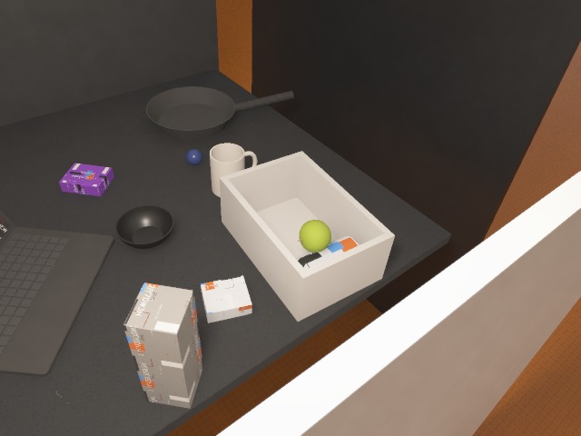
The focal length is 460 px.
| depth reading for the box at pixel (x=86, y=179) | 104 centimetres |
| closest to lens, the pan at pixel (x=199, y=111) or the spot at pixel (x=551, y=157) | the pan at pixel (x=199, y=111) |
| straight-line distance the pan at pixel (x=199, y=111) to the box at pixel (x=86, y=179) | 42 centimetres |
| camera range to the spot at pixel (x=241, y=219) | 89 centimetres |
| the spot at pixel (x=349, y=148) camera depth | 143 centimetres |
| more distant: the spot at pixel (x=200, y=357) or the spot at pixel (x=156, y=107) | the spot at pixel (x=156, y=107) |
